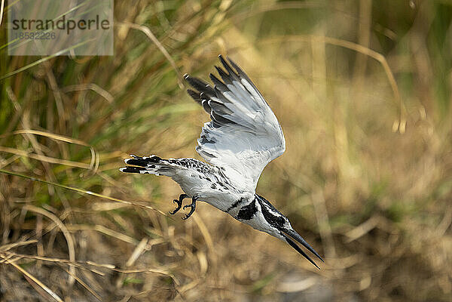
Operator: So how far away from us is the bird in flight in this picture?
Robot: 0.969 m.
